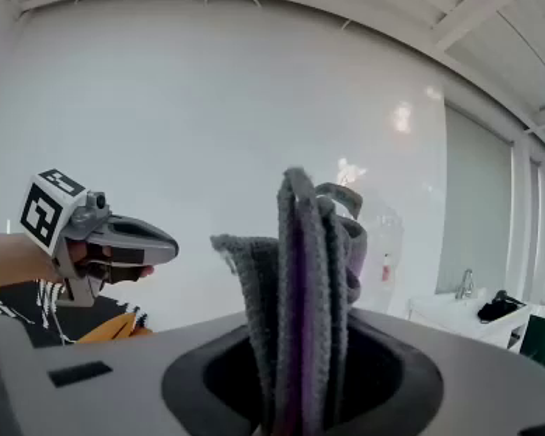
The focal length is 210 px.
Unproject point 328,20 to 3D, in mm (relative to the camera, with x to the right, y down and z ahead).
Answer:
(337, -1400, 1097)

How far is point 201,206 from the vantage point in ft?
3.457

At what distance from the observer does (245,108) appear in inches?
41.98

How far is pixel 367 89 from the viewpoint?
3.718 feet

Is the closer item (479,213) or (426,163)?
(426,163)

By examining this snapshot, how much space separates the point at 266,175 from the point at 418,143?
106.3 centimetres

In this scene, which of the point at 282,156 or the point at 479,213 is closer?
the point at 282,156

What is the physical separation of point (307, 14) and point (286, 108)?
812 millimetres

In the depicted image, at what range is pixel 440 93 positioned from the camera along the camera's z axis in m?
1.201

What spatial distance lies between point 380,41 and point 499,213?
2.111 meters

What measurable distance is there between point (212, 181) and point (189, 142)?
238mm

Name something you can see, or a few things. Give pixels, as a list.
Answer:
- cloth [308, 303]

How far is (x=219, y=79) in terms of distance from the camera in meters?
1.049

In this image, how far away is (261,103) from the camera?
3.522 feet

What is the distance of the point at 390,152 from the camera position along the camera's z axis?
45.27 inches

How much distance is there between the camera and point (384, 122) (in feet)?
3.759

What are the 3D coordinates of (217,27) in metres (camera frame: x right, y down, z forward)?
(-0.398, -1.166, 1.037)
